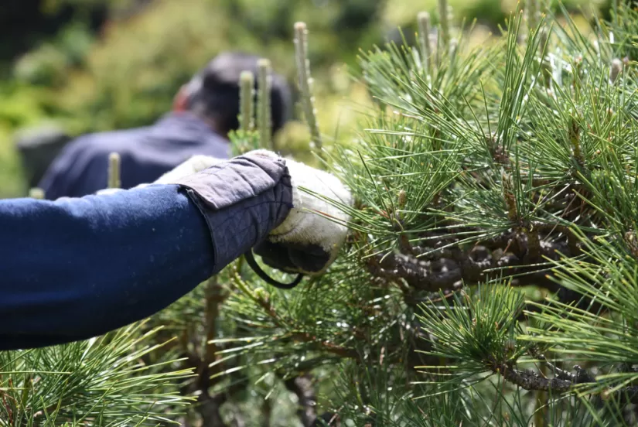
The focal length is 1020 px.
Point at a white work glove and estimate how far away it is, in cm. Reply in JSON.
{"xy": [308, 223], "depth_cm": 98.1}
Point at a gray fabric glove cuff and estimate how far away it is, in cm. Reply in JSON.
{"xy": [240, 201], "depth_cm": 91.2}
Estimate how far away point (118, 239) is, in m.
0.84
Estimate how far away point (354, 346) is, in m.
1.08
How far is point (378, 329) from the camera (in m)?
1.09
